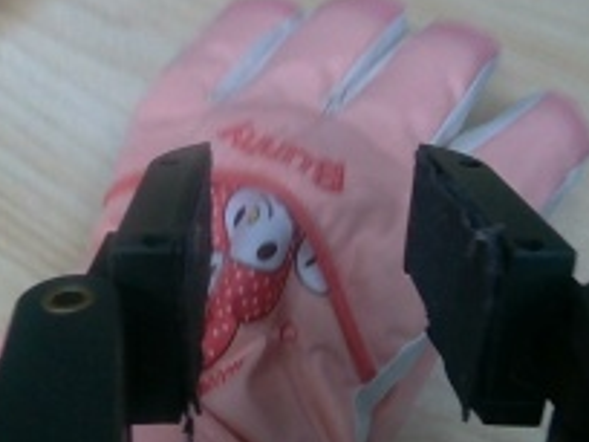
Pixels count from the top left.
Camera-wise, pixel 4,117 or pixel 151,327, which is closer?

Pixel 151,327.

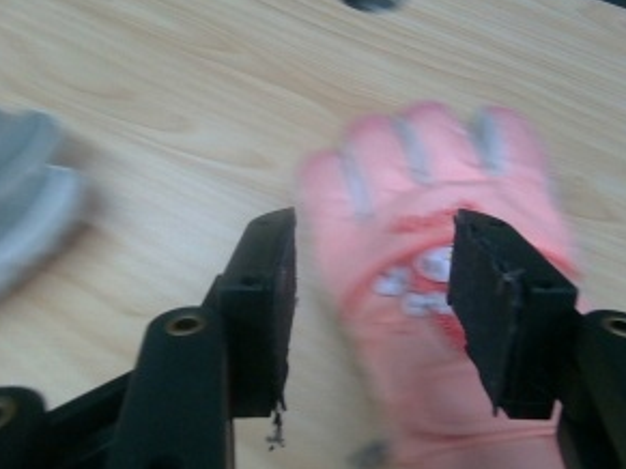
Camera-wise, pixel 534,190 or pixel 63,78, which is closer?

Pixel 534,190.

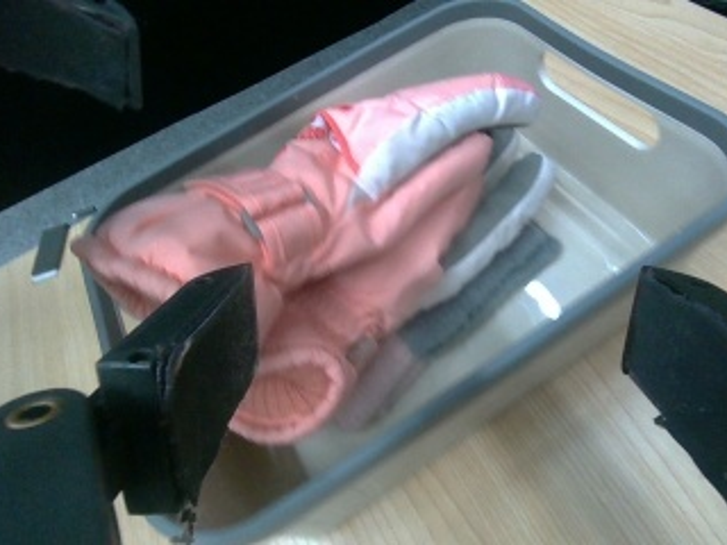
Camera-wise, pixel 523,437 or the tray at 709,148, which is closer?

The tray at 709,148.

